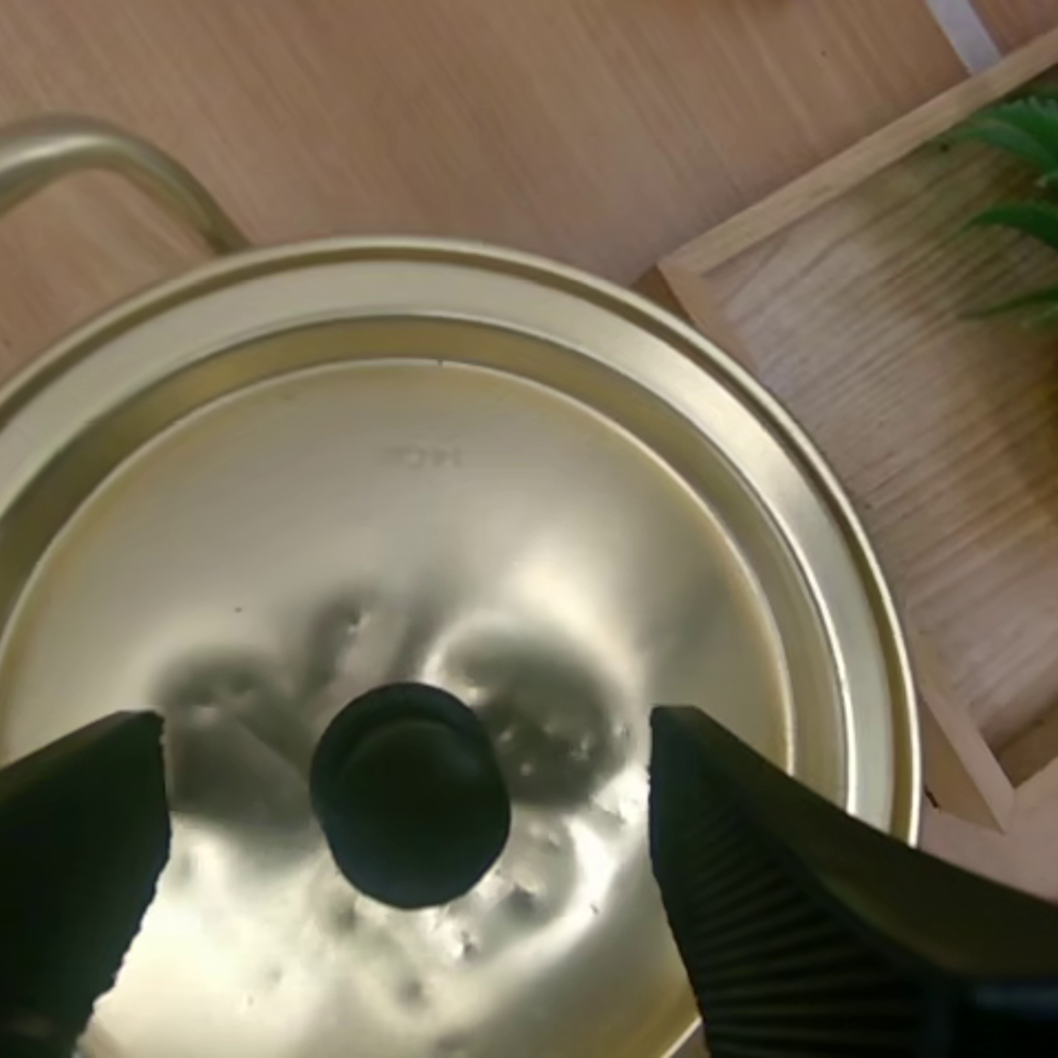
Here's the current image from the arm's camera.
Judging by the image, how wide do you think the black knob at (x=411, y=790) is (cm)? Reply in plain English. The black knob at (x=411, y=790) is approximately 2.4 centimeters in width.
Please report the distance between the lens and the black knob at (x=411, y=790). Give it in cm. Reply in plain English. The camera sees the black knob at (x=411, y=790) at a depth of 10.9 centimeters.
